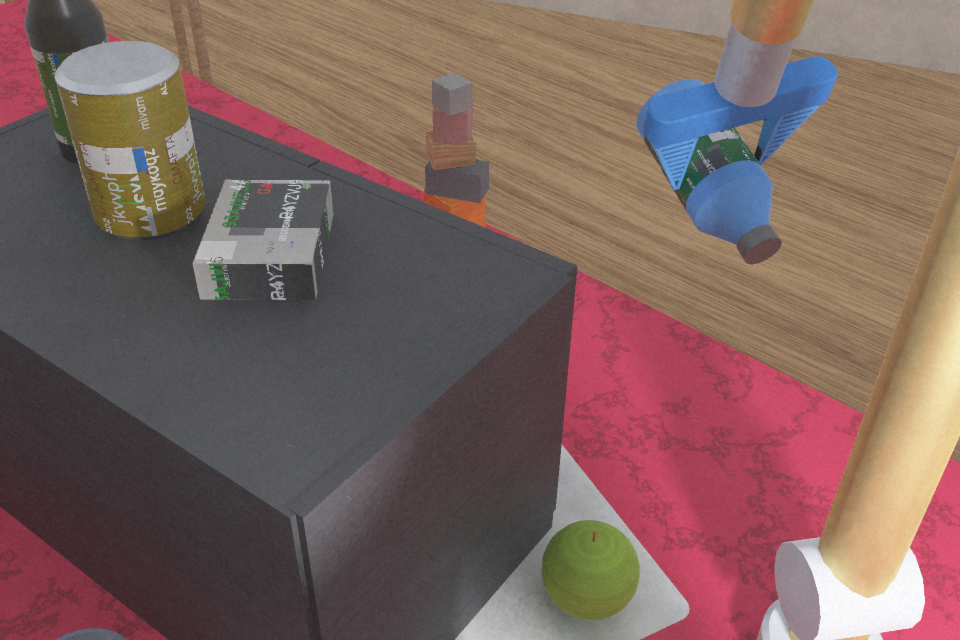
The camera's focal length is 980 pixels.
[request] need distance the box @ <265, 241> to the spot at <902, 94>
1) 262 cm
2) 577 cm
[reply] 1)
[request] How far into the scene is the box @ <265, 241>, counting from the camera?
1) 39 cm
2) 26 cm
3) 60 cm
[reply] 3)
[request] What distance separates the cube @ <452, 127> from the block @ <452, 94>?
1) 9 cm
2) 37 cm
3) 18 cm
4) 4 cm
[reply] 4)
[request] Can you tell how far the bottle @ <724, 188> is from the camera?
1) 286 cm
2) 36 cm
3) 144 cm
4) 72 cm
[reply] 4)
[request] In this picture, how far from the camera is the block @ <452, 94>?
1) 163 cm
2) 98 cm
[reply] 2)
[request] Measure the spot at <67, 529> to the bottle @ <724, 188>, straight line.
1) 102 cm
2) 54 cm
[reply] 2)
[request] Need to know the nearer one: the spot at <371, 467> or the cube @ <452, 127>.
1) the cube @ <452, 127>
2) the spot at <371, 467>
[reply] 2)
